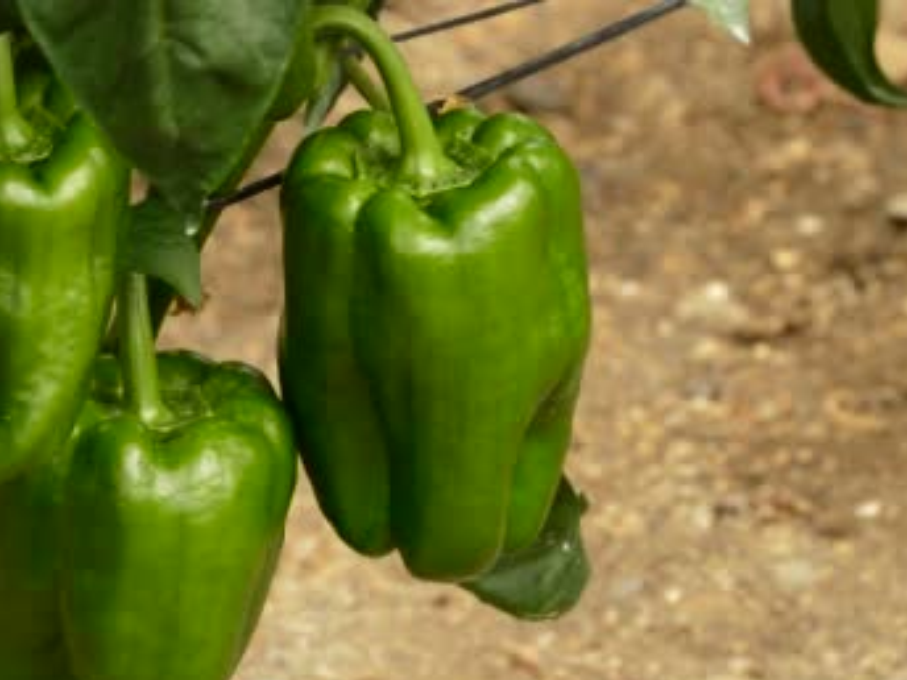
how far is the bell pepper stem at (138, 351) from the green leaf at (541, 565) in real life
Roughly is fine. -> roughly 17 centimetres
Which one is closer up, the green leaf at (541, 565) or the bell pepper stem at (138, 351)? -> the bell pepper stem
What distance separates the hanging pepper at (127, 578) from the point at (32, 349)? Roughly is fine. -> roughly 7 centimetres
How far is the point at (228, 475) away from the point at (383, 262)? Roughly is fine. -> roughly 6 centimetres
